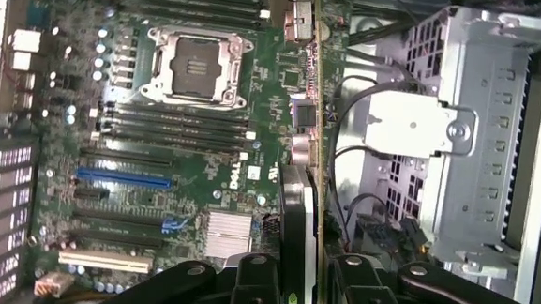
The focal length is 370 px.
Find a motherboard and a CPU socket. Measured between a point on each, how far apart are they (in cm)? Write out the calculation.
Motherboard: pixel (173, 103), depth ≈ 35.9 cm
CPU socket: pixel (196, 72), depth ≈ 35.9 cm
Offset in the image plane ≈ 3.7 cm
Depth offset = 35.9 - 35.9 = 0.0 cm
Straight-line distance = sqrt(offset in the image plane^2 + depth offset^2) = sqrt(3.7^2 + 0.0^2) = 3.7 cm
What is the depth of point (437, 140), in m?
0.288
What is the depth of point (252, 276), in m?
0.098
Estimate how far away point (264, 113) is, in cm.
36.4
